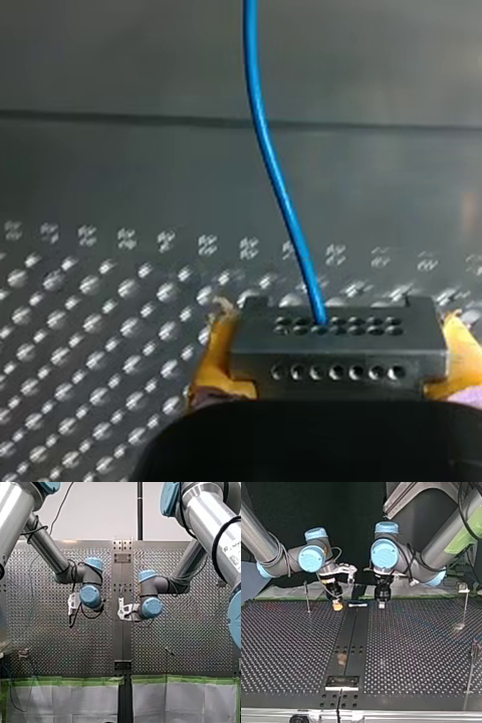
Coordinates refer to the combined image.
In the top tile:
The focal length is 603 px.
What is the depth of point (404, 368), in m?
0.116
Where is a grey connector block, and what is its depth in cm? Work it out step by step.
Pixel: (338, 336)
Opposite edges: (230, 347), (445, 347)
Size in the image = 445 - 230 = 215 px
Real size: about 4.2 cm
Depth = focal length * real size / size in the image = 603 * 4.2 / 215 = 11.8 cm
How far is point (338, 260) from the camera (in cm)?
26.5
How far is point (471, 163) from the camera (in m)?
0.243
